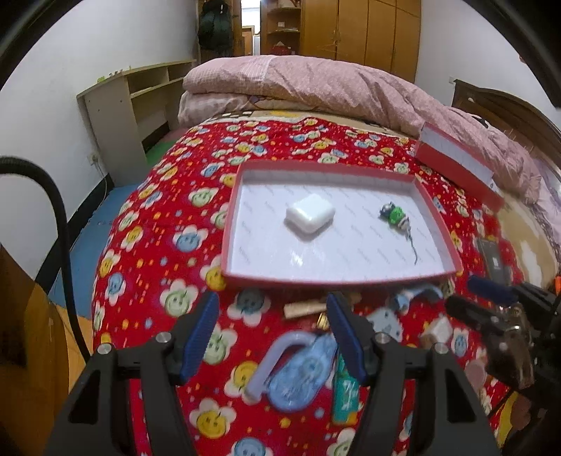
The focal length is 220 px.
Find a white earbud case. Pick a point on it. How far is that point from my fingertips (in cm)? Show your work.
Where the fingertips would meet: pixel (271, 295), depth ≈ 13.1 cm
White earbud case: pixel (310, 213), depth ≈ 23.6 cm
Ahead = object depth - fingertip depth = 23.6 - 13.1 = 10.5 cm
Right of the fingertips ≈ 4.4 cm
Down from the fingertips ≈ -6.4 cm
Total distance = √(ahead² + right² + down²) = √(10.5² + 4.4² + (-6.4)²) = 13.1 cm
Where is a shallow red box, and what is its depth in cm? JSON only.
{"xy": [438, 225], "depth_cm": 23.4}
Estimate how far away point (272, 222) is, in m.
0.253
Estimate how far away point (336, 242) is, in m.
0.238
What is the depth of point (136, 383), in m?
0.138
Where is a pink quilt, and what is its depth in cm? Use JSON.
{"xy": [316, 88], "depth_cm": 59.1}
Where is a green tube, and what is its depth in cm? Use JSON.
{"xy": [345, 396], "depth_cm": 13.8}
